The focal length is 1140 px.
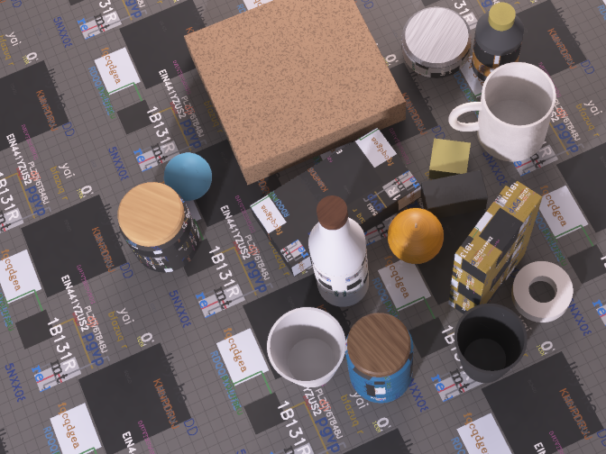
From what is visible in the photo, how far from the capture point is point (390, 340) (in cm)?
116.0

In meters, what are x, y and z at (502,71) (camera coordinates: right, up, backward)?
(0.230, 0.179, -1.311)

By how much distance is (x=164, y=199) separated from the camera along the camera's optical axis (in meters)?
1.270

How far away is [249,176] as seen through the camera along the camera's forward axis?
1.356 m

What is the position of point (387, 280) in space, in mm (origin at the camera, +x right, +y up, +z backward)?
(98, -62, -1321)

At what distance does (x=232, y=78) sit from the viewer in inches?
54.17

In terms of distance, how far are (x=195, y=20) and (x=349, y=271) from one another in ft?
1.470

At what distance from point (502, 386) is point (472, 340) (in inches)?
2.43

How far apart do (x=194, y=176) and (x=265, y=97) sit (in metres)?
0.130

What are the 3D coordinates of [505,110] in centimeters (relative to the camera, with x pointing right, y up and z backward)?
(24.6, 14.2, -138.0)

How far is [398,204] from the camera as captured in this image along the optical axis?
4.350 ft

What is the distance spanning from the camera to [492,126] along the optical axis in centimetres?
129.8

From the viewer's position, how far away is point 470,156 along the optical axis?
4.486ft

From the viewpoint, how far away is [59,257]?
4.476ft

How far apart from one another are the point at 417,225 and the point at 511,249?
13.1 cm

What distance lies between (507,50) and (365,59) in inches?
6.66

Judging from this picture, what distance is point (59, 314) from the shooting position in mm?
1339

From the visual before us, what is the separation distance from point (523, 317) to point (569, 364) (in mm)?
73
